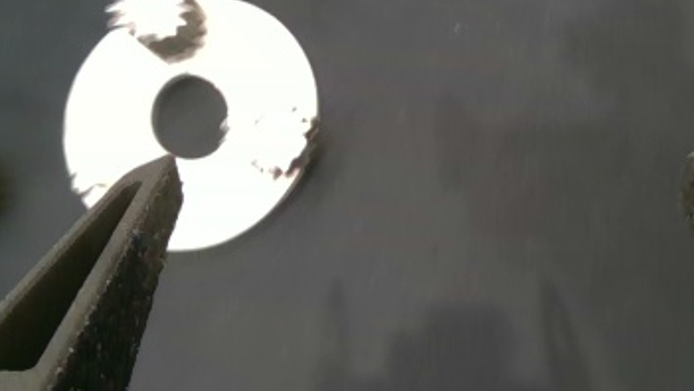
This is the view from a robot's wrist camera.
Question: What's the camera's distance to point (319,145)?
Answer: Its depth is about 0.344 m.

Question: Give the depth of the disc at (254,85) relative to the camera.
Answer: It's about 0.344 m away.

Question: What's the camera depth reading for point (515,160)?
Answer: It's 0.326 m away.

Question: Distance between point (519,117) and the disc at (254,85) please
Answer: Best guess: 0.140 m.

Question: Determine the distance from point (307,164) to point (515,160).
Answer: Approximately 0.108 m.

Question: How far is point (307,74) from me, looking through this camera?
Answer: The camera is 0.344 m from point (307,74).

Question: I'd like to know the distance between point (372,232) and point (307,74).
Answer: It comes to 0.091 m.

